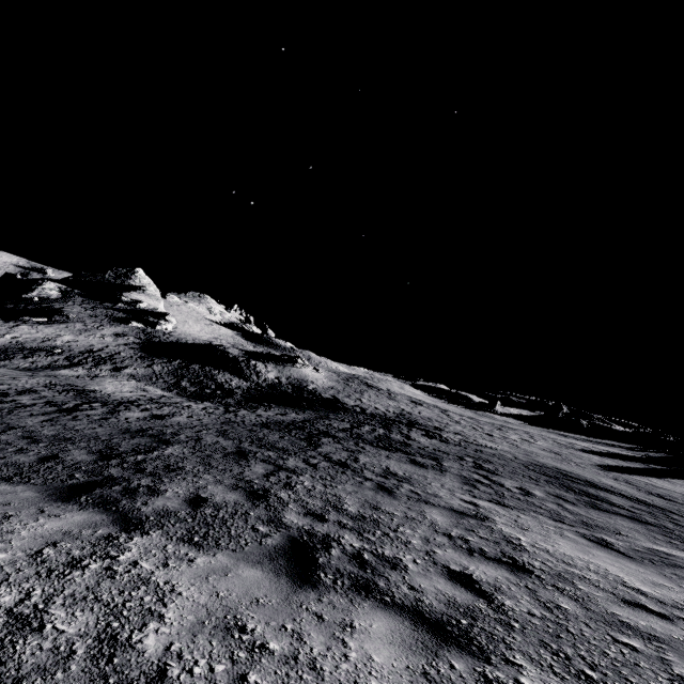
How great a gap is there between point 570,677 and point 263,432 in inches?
477

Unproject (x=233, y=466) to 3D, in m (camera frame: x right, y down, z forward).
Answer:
(-2.57, 2.95, 8.11)

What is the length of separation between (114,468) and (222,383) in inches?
1024

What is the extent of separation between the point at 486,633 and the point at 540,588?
1450 mm

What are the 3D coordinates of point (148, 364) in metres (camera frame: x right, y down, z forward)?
(-18.72, 2.22, 33.00)

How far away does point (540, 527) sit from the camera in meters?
6.79

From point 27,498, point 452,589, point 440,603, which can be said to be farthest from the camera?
point 27,498

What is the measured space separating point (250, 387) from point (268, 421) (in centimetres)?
1750

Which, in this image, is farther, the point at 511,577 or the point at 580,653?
the point at 511,577

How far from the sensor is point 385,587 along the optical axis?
3.69m

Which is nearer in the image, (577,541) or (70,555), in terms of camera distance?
(70,555)

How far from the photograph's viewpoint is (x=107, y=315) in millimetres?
53375

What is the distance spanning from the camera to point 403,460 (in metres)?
11.9

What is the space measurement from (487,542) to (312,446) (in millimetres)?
7596

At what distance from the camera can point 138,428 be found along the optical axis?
457 inches

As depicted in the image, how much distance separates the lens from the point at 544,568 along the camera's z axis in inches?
183

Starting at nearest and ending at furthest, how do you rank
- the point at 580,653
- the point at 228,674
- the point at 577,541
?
the point at 228,674 < the point at 580,653 < the point at 577,541

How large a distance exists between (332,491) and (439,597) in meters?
3.77

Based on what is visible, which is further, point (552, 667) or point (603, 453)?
point (603, 453)

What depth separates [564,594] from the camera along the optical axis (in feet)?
13.0

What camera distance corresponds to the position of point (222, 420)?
15.5 m

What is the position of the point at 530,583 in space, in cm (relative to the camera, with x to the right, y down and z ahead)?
(230, 294, 417)

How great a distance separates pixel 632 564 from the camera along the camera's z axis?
5477 millimetres
